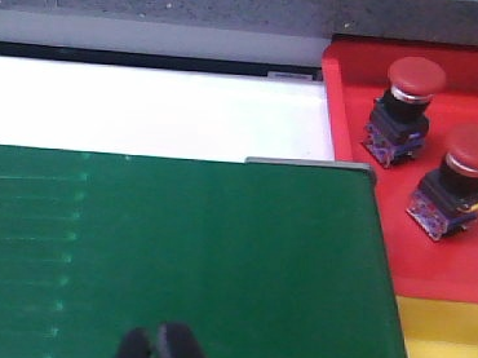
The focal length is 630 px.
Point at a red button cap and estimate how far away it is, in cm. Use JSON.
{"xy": [416, 75], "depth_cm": 43.1}
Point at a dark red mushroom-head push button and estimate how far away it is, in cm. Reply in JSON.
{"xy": [398, 126], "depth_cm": 45.4}
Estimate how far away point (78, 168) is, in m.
0.38
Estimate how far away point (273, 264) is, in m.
0.34
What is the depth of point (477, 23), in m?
0.48
